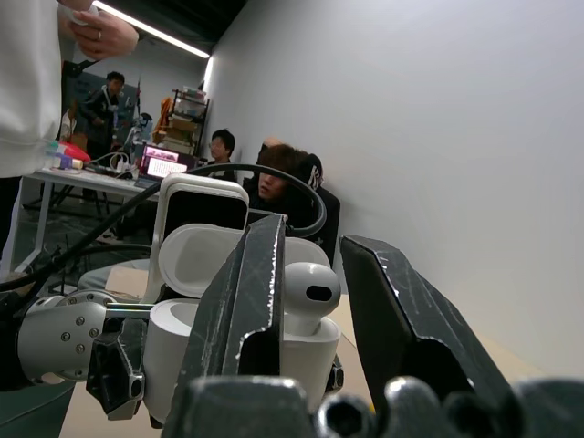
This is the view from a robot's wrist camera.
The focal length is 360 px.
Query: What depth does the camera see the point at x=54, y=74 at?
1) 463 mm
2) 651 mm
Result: 2
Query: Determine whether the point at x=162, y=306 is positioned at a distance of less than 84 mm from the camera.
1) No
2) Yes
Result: 1
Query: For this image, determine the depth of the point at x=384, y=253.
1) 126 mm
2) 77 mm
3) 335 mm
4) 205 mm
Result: 2
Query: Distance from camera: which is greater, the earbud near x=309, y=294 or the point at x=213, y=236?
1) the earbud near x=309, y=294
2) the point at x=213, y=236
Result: 2
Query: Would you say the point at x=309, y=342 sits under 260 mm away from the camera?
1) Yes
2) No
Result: 1
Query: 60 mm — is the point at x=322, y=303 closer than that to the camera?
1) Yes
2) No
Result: 2
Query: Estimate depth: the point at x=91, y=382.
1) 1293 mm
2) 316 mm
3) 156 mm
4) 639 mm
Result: 3
